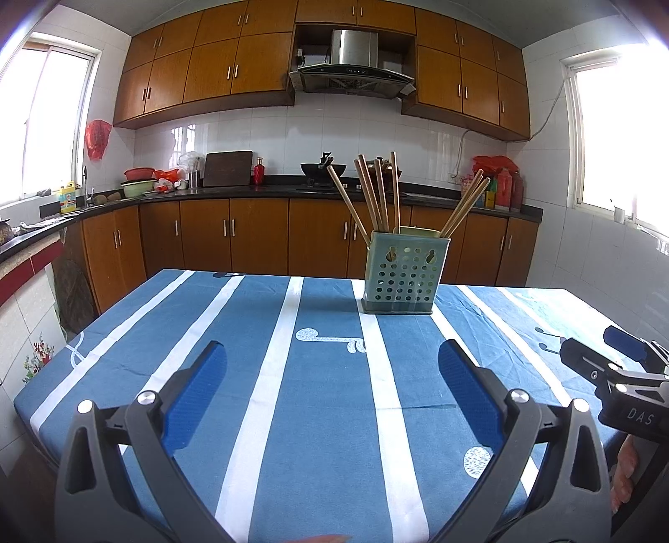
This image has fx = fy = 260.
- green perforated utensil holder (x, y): (402, 272)
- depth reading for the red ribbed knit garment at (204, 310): no red ribbed knit garment in view
